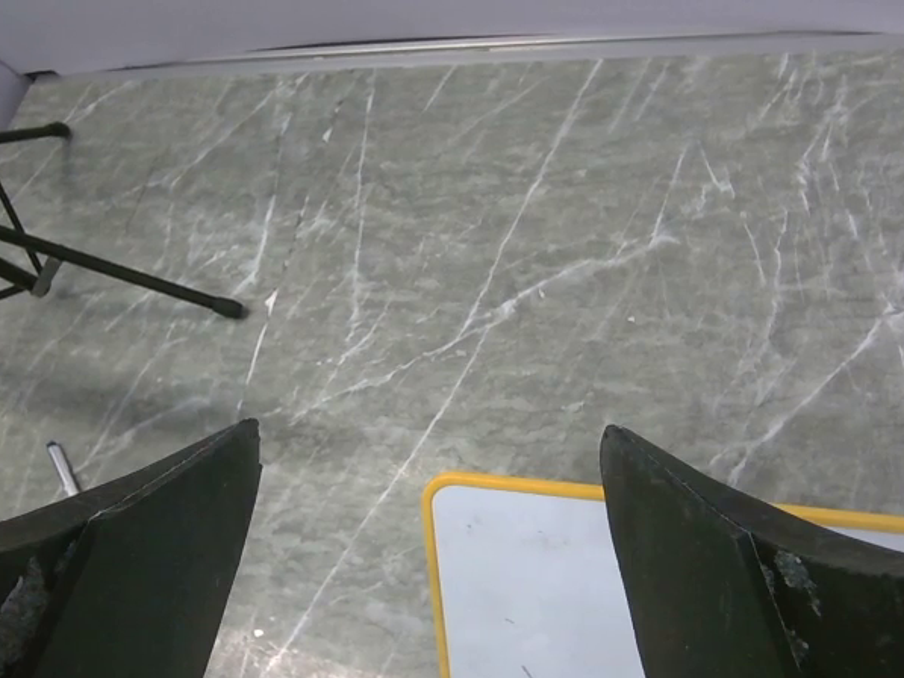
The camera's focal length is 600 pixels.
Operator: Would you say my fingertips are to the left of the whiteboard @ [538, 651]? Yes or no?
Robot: Yes
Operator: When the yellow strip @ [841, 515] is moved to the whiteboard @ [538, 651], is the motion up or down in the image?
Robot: Down
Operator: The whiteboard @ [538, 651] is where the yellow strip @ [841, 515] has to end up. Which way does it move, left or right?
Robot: Left
